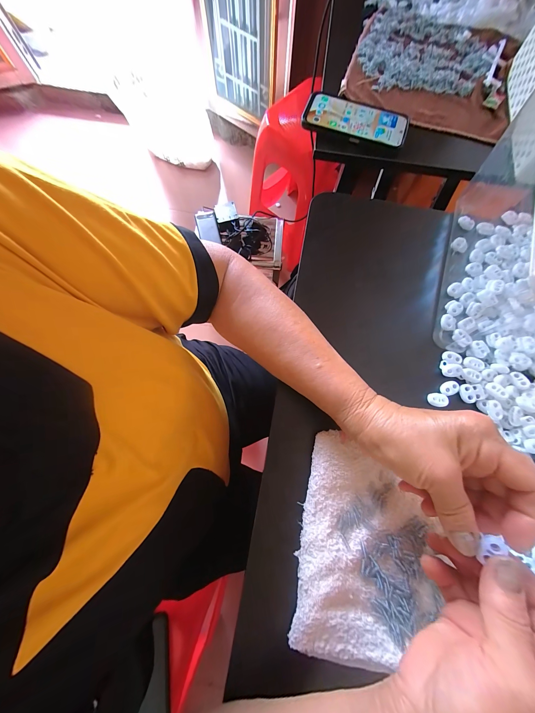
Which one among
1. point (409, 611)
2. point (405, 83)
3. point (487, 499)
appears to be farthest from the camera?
point (405, 83)

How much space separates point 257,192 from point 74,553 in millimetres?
1156

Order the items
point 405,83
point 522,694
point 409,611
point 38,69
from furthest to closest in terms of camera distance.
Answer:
point 38,69 → point 405,83 → point 409,611 → point 522,694

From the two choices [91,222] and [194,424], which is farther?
[194,424]

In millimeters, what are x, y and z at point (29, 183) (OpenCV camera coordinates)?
(-134, -98, 136)

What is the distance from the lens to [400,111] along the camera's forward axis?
0.398 m

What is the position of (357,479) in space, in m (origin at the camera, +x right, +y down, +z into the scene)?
(0.092, 0.126, 0.247)

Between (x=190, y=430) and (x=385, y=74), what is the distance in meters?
0.677

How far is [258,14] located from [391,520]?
1.754 metres

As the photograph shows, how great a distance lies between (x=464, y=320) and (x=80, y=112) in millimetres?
2124

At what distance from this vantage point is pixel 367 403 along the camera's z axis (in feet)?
0.683

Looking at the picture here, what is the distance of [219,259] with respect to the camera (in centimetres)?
25.9

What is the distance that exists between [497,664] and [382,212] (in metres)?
0.475

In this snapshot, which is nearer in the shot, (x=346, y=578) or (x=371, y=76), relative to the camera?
(x=346, y=578)

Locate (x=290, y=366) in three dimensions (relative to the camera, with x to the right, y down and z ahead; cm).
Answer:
(2.3, 1.0, 23.7)

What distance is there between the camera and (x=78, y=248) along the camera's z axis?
0.155 meters

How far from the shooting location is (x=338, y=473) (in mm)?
244

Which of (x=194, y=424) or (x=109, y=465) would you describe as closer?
(x=109, y=465)

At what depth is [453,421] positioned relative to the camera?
0.177 meters

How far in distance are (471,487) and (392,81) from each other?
25.06 inches

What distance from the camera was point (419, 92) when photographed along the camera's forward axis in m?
0.427

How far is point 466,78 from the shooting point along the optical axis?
0.435 meters

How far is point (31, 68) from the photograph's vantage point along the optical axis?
126.1 cm
